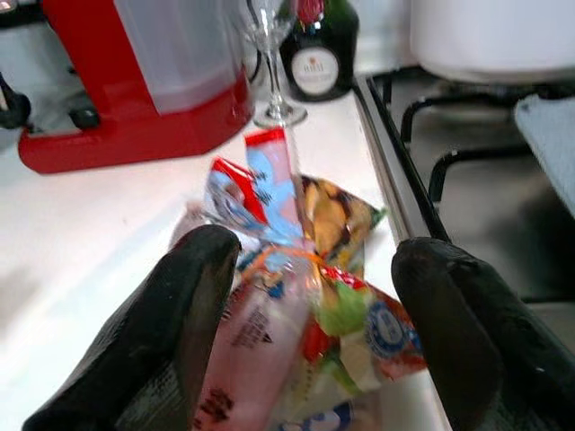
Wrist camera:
Which one is more distant from the lens: the point at (357, 233) or the point at (373, 231)?
The point at (373, 231)
Which of the point at (473, 261) and the point at (24, 288) is the camera farther from?
The point at (24, 288)
What's the depth to the point at (36, 280)?
Around 10.3in
For this image, determine the depth of the point at (128, 206).
Around 12.9in
In this picture, how far from the camera is the point at (50, 171)?
Around 15.7in
